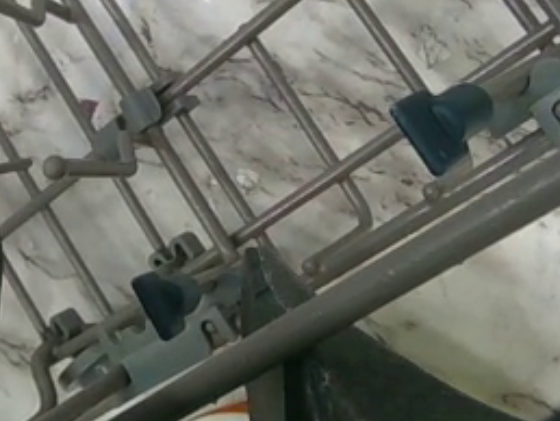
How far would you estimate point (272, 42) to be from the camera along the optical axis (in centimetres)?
26.1

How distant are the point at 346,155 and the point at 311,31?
3.8cm

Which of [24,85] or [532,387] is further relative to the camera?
[24,85]

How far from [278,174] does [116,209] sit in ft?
0.199

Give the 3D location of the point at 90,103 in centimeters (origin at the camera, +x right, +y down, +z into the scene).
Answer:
(-6.5, -3.7, 28.5)

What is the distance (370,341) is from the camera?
0.102m

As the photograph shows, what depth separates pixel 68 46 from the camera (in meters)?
0.285

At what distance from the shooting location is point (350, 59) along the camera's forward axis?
0.832 ft

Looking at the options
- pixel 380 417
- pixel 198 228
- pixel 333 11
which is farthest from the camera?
pixel 198 228

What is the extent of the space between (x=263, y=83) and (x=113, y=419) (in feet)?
0.550

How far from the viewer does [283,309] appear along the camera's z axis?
0.110 meters

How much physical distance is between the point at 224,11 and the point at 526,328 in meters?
0.128

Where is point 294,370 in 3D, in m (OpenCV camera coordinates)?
(0.001, 0.019, 0.104)

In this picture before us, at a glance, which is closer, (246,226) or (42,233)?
(246,226)

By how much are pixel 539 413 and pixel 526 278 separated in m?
0.038

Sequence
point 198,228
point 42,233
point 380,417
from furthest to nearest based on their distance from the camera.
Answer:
point 42,233, point 198,228, point 380,417

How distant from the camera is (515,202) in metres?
0.084

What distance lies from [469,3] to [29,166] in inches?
6.25

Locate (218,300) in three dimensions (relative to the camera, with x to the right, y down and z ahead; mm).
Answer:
(-14, 20, 193)

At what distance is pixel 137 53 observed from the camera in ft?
0.902

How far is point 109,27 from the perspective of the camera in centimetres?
27.8

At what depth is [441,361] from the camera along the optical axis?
261 millimetres

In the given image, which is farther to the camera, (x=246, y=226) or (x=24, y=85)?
(x=24, y=85)
